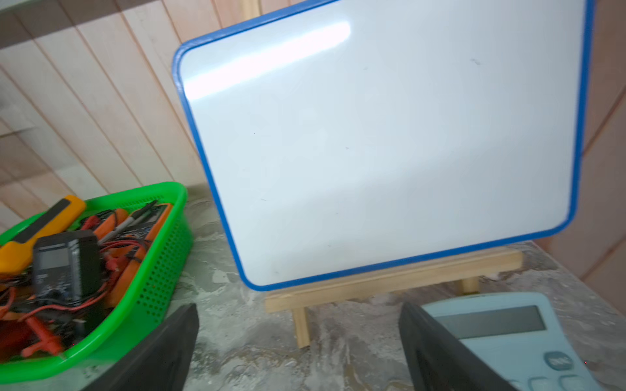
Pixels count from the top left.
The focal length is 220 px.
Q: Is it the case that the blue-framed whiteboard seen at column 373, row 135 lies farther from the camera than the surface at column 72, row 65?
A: No
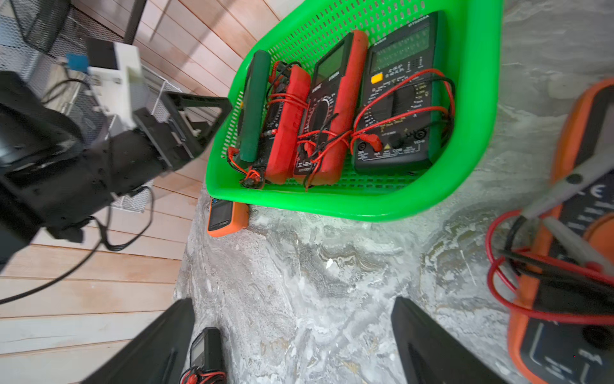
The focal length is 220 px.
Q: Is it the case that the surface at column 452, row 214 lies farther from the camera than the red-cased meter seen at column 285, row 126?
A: No
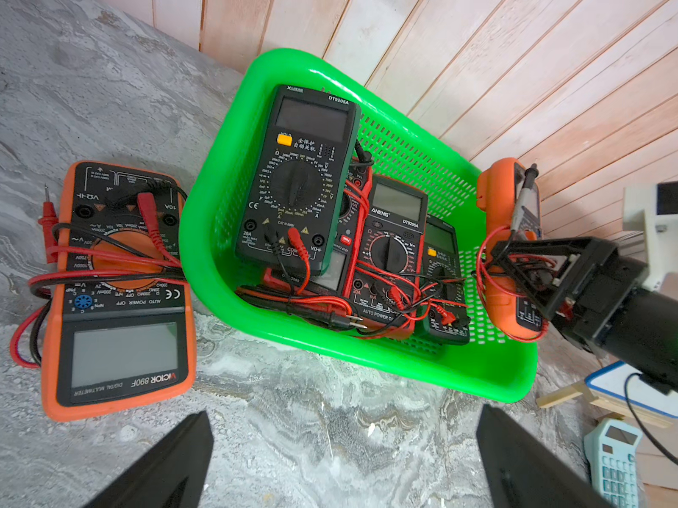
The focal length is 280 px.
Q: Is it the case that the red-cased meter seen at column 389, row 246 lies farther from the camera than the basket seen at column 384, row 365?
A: Yes
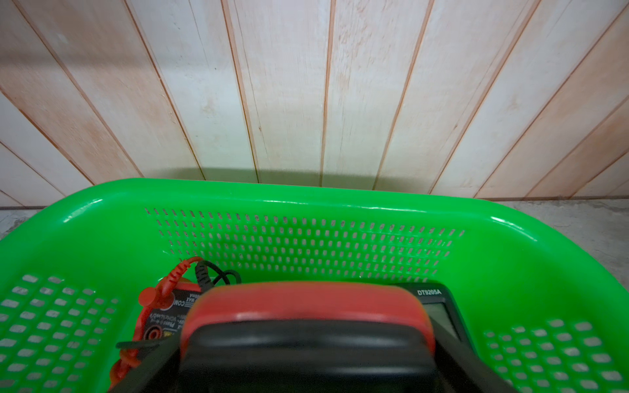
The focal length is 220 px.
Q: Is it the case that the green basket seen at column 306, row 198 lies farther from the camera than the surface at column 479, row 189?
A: No
